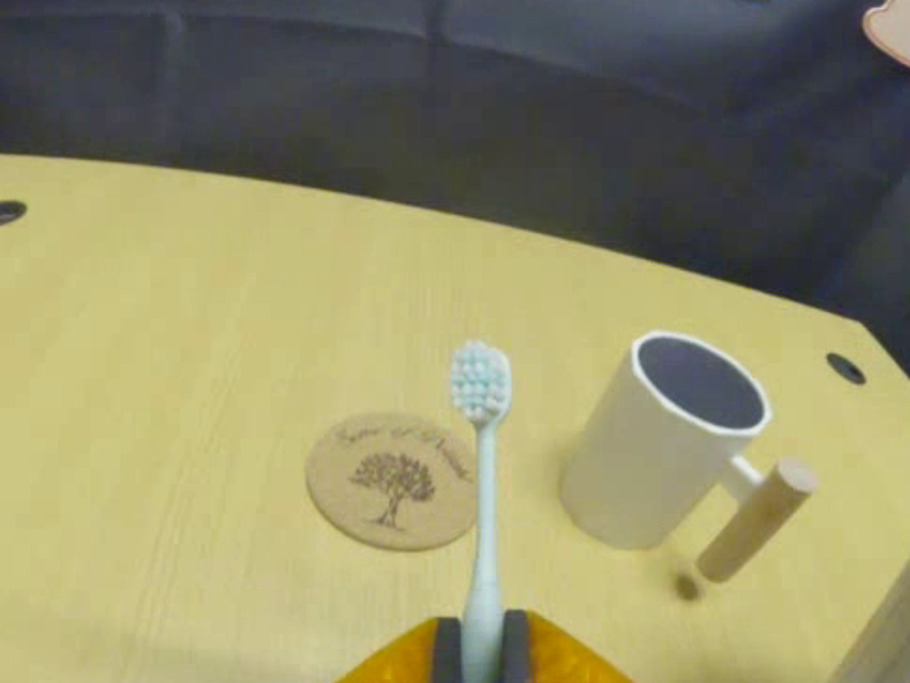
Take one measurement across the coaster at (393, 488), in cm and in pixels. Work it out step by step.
Real size ~ 9.6 cm
Edges: (307, 480), (474, 480)
Size in pixels = 474 - 307 = 167 px
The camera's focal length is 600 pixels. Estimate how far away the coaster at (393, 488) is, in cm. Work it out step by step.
Depth = focal length * real size / size in pixels = 600 * 9.6 / 167 = 34.5 cm
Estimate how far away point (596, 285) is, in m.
0.610
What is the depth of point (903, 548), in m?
0.401
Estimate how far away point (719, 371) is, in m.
0.333
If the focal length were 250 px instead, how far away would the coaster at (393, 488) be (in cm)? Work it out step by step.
Depth = focal length * real size / size in pixels = 250 * 9.6 / 167 = 14.4 cm
